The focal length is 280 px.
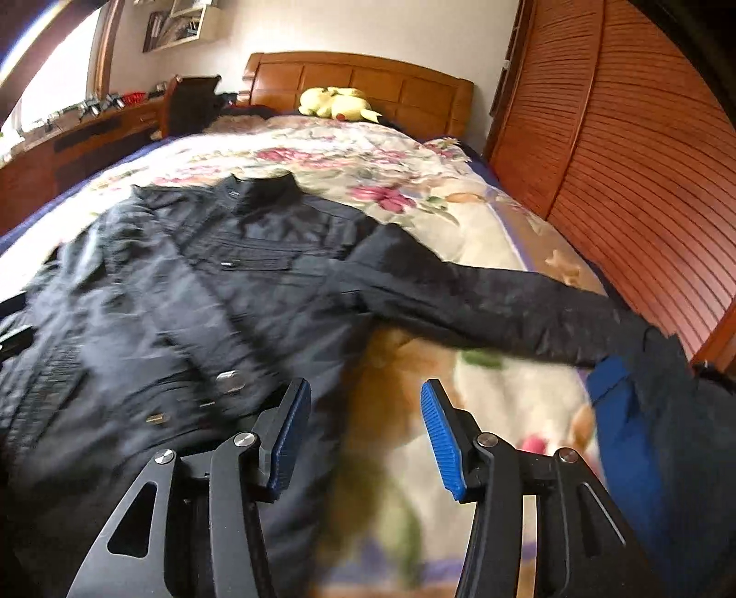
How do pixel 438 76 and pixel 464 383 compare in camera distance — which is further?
pixel 438 76

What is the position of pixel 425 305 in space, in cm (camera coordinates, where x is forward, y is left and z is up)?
(25.5, -5.4, 0.7)

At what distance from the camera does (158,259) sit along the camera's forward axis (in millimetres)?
267

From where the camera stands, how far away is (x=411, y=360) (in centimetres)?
24.5

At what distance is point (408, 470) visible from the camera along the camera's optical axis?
171mm

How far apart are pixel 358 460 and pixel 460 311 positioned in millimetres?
156

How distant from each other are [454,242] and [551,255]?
0.529 ft

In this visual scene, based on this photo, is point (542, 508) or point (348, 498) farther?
point (348, 498)

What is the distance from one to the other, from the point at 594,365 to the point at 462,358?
15.8 cm

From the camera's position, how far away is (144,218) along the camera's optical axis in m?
0.367

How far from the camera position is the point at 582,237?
52.4cm

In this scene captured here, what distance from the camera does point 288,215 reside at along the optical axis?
1.296ft

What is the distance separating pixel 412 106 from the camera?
133.3 cm

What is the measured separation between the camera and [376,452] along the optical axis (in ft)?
0.585

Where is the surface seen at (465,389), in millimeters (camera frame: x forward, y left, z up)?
(230, -85, -65)

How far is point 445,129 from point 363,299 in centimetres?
160.4

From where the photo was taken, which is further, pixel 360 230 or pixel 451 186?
pixel 451 186

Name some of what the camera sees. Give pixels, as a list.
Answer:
- blue-and-dark garment [644, 414]
